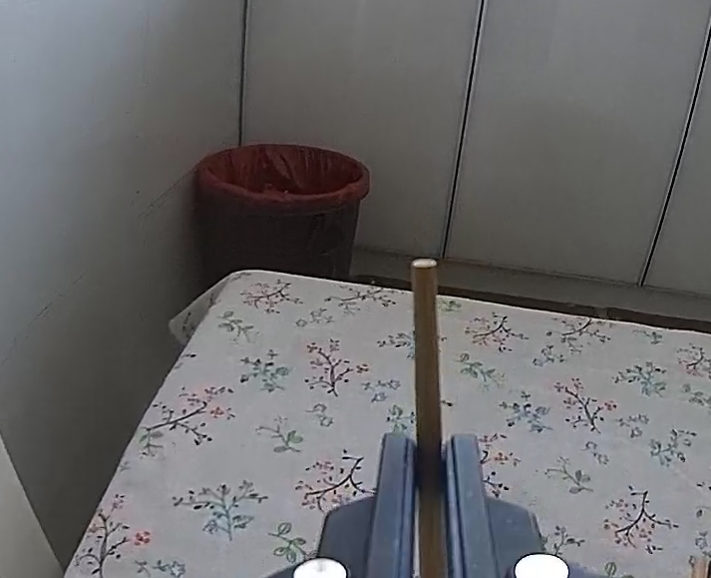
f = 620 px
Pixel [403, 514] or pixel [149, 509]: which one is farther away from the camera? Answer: Pixel [149, 509]
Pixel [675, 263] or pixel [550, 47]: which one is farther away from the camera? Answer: Pixel [675, 263]
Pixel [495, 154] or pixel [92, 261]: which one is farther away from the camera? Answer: Pixel [495, 154]
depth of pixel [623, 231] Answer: 42.0 inches
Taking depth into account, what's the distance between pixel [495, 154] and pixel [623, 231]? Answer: 11.4 inches
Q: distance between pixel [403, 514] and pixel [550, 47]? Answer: 39.0 inches
